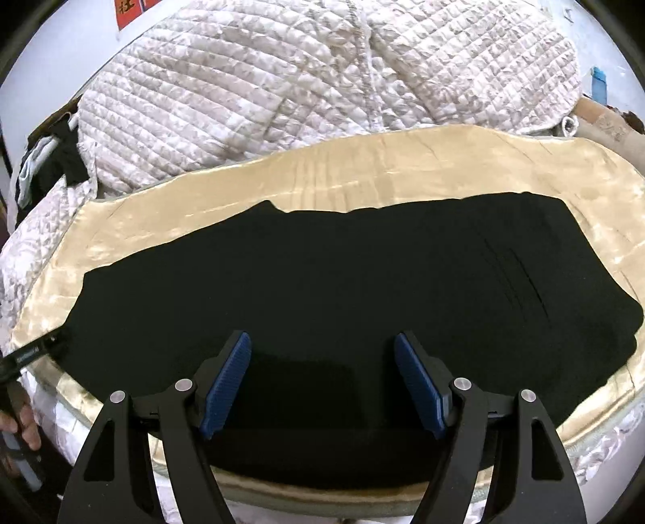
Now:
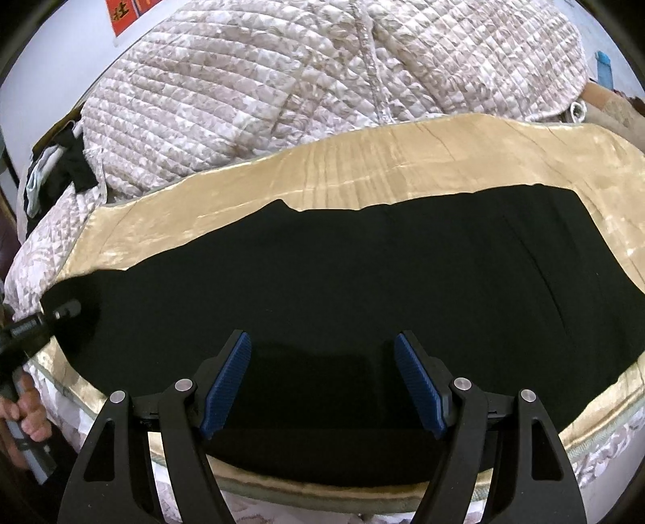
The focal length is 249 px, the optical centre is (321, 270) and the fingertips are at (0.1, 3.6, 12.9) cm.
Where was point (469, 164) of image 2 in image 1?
[457, 172]
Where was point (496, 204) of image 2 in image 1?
[484, 210]
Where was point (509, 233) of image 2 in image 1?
[495, 239]
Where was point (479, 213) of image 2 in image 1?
[467, 218]
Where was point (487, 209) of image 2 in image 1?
[474, 214]
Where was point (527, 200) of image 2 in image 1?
[514, 207]
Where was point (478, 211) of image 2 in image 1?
[466, 216]
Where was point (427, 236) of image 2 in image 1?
[412, 240]
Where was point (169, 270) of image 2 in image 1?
[156, 267]
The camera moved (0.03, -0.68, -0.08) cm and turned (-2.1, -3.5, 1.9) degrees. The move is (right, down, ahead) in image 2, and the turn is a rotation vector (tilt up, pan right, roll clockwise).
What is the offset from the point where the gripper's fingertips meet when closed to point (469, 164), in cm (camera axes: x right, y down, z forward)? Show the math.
In image 1: (457, 172)
Lens distortion: too large to triangulate
Estimated depth ≈ 23.0 cm
Right of the camera ≈ 17.0 cm
Down from the camera ≈ -12.2 cm
From the fingertips = (right, down, depth) - fingertips = (17.0, -12.2, 23.0) - (0.1, 3.6, 12.9) = (16.9, -15.8, 10.1) cm
Between the fingers? no
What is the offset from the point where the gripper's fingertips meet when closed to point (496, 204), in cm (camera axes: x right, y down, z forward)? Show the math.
In image 1: (484, 210)
Lens distortion: too large to triangulate
Estimated depth ≈ 16.0 cm
Right of the camera ≈ 14.3 cm
Down from the camera ≈ -5.4 cm
From the fingertips = (right, down, depth) - fingertips = (14.3, -5.4, 16.0) - (0.1, 3.6, 12.9) = (14.2, -9.0, 3.1) cm
Between the fingers? no
